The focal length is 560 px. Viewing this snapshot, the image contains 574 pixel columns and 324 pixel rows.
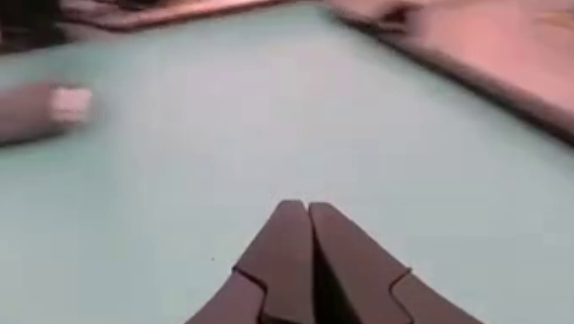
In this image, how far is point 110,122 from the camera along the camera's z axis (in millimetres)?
489

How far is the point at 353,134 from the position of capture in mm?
445

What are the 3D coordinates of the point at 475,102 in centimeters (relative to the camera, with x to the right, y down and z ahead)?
(16.0, -5.2, 48.6)

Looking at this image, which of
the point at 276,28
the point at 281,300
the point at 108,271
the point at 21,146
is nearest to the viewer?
the point at 281,300

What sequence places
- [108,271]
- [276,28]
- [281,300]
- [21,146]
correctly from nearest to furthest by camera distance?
[281,300], [108,271], [21,146], [276,28]

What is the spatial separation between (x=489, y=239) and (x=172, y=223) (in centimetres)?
19.1

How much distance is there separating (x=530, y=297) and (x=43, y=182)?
33.1cm

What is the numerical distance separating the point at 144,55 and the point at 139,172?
25.1 cm

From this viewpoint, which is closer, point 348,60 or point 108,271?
point 108,271

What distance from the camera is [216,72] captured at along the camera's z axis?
57.5 centimetres

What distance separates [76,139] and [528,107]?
14.84 inches

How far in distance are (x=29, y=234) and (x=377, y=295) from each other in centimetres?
33.8

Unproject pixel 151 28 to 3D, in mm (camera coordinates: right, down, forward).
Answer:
(-176, -173, 699)

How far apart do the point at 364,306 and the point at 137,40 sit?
25.80 inches

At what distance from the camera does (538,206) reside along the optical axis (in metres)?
0.354

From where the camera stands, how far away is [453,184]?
37.5cm

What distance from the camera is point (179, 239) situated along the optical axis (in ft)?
1.120

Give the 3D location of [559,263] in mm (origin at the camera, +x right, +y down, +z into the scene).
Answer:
(145, 54, 311)

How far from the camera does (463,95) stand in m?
0.501

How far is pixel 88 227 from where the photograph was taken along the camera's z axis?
359 millimetres

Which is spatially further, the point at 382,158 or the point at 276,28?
the point at 276,28

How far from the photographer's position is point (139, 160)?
43.0 cm
